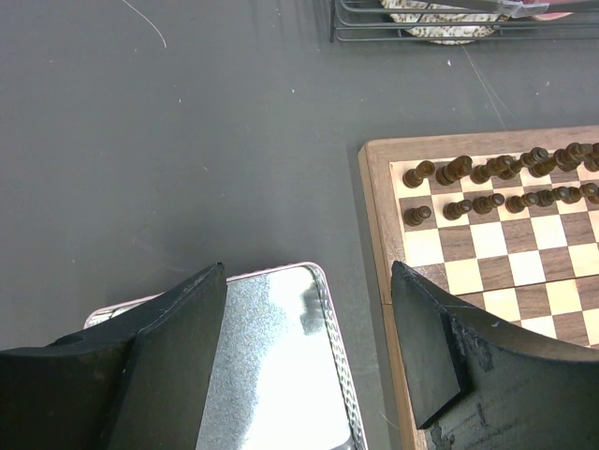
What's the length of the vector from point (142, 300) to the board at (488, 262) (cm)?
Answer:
28.0
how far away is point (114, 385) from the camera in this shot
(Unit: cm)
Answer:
6.6
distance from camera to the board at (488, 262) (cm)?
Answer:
31.6
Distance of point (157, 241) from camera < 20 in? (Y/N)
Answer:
Y.
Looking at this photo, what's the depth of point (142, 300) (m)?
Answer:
0.254
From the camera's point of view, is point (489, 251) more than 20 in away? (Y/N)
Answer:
N.
